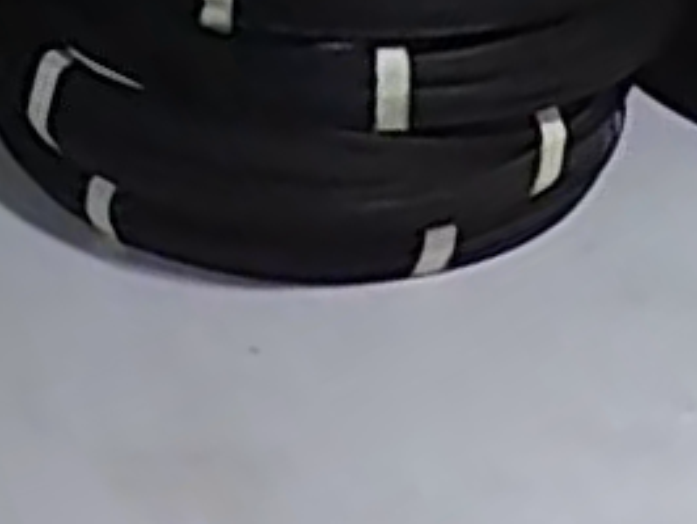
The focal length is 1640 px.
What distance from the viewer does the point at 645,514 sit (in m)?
0.584

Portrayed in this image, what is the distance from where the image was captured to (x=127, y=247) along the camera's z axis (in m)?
0.676

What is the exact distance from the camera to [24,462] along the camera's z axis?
585 millimetres

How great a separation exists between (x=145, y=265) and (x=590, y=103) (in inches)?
7.50

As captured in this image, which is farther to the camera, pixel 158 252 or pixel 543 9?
pixel 158 252

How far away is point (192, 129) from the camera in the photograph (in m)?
0.626

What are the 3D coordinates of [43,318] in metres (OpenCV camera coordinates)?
(-0.119, 0.022, 0.655)

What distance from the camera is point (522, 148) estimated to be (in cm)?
63.5

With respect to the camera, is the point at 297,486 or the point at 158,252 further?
the point at 158,252

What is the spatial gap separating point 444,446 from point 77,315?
15.9 centimetres

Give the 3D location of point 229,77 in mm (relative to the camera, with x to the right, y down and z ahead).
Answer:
(-44, -68, 604)

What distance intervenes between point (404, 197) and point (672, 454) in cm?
13.8

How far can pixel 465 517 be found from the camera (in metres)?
0.573

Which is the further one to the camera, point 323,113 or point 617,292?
point 617,292

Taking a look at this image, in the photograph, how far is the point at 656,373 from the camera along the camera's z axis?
2.092 feet

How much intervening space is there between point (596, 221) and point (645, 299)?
0.059 meters

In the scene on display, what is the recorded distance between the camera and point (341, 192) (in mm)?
628

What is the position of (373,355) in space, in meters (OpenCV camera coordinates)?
(0.010, 0.036, 0.638)

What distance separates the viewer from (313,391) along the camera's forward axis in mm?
617

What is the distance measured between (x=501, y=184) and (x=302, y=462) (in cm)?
13.8

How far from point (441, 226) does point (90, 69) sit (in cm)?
14.9
